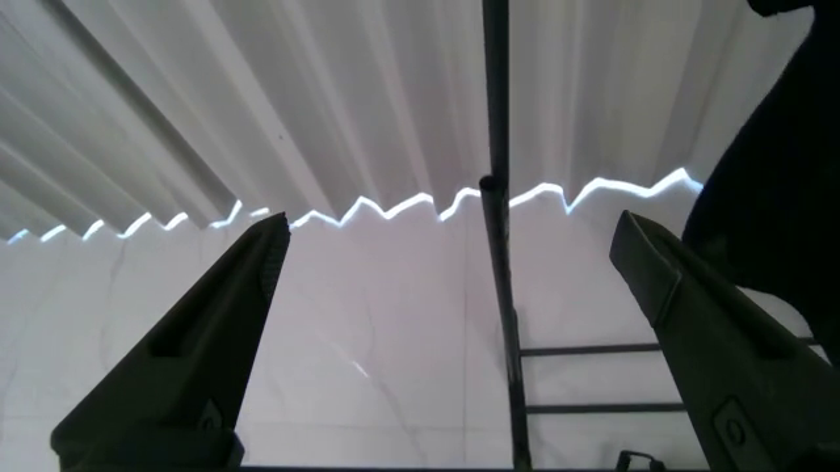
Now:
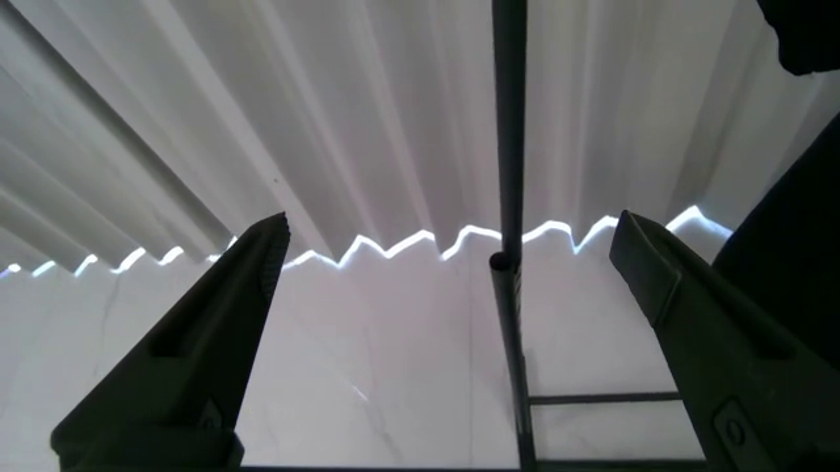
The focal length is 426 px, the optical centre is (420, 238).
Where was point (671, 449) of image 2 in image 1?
[652, 394]
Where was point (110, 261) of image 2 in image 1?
[117, 226]
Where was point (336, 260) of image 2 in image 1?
[338, 219]
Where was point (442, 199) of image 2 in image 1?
[440, 163]
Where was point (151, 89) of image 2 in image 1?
[160, 48]
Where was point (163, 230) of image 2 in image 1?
[169, 195]
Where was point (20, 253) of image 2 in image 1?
[29, 217]
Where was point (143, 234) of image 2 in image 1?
[150, 198]
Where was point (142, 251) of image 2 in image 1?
[148, 216]
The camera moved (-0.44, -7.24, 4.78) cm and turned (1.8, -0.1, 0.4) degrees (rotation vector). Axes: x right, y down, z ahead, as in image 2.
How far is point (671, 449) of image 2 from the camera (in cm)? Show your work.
In image 1: (652, 394)
Lens distortion: small
Without the rotation = (652, 394) rotated by (-1.8, 0.1, -0.4) degrees = (657, 408)
Shift in y = 408 - 449 = -41 px
Pixels from centre = 408 - 238 = 170 px
Depth = (focal length × move down - pixels from centre × move ahead) / shift = (426 × (-7.24) - 170 × 4.78) / (-41) = (-3084.24 - 812.6) / (-41) = -3896.84 / (-41) = 95.0 cm
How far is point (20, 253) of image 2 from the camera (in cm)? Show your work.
In image 1: (29, 217)
Lens distortion: too large to triangulate
Depth ≈ 154.2 cm
